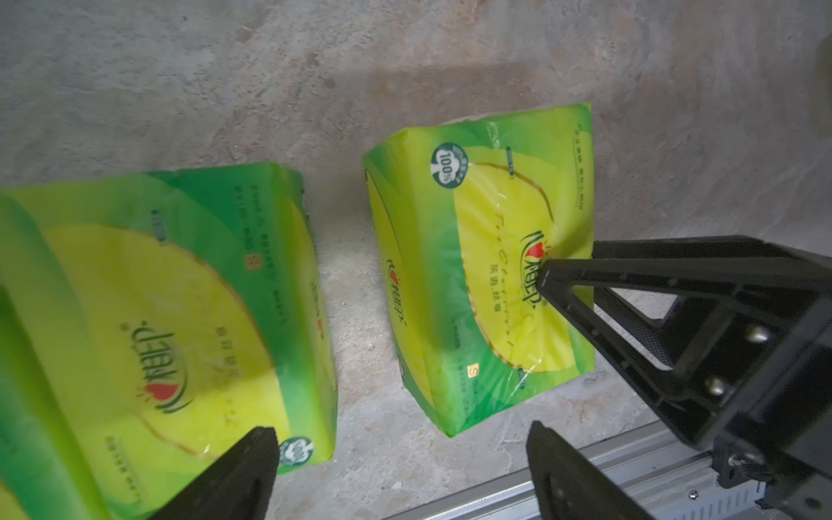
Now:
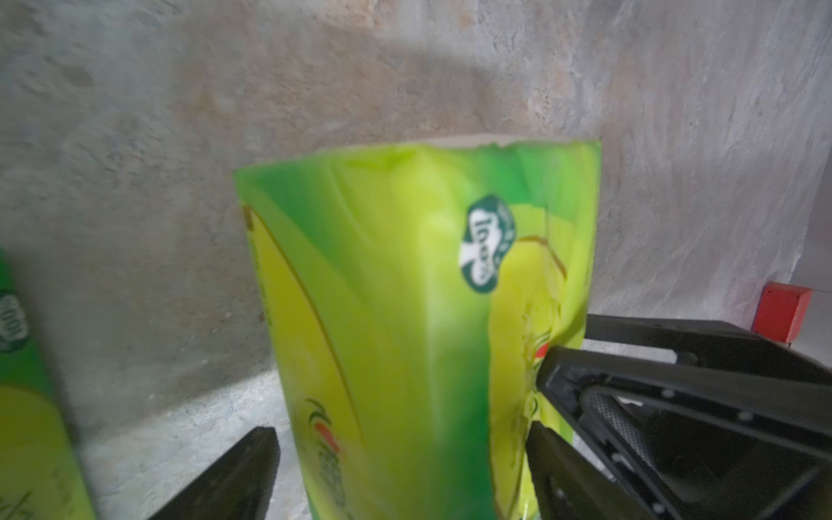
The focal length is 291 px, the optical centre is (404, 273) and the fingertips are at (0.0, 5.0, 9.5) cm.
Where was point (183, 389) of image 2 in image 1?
[366, 259]
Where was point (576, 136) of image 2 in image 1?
[644, 70]
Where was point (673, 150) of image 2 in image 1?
[767, 67]
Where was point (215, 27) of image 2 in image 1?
[388, 44]
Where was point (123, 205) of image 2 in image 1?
[344, 149]
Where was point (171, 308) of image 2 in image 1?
[363, 208]
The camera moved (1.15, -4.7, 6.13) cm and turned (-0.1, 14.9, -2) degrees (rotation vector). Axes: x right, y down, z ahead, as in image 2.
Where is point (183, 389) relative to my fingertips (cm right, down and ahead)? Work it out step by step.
Same point in image 1: (366, 259)
Lens distortion: small
With the camera's turn undone = (366, 259) rotated by (0.1, -14.9, 2) degrees = (285, 255)
Shift in y = 255 - 389 = -134 px
Pixels from centre = 255 - 273 = -18 px
Depth = (focal length * move down - pixels from centre * move ahead) / shift = (291 * (-4.7) - (-18) * 6.13) / (-134) = (-1367.7 - (-110.34)) / (-134) = -1257.36 / (-134) = 9.4 cm
Right of the camera ≈ -7.2 cm
Down from the camera ≈ 3.5 cm
From the fingertips = (right, down, depth) - fingertips = (-7.2, 3.5, 9.4) - (0.0, 5.0, 9.5) = (-7.2, -1.5, -0.1) cm
Between the fingers? no
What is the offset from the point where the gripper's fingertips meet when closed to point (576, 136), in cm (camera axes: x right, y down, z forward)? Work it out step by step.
Same point in image 1: (644, 70)
Lens distortion: small
With the camera's turn undone = (644, 70) rotated by (0.1, -14.9, 2) degrees = (543, 107)
Shift in x = 543 - 576 = -33 px
Pixels from centre = 543 - 404 = 139 px
Depth = (focal length * move right - pixels from centre * move ahead) / shift = (291 * 1.15 - 139 * 6.13) / (-33) = (334.65 - 852.07) / (-33) = -517.42 / (-33) = 15.7 cm
Right of the camera ≈ 9.3 cm
Down from the camera ≈ -7.0 cm
From the fingertips = (right, down, depth) - fingertips = (9.3, -7.0, 15.7) - (0.0, 5.0, 9.5) = (9.3, -12.0, 6.2) cm
Between the fingers? no
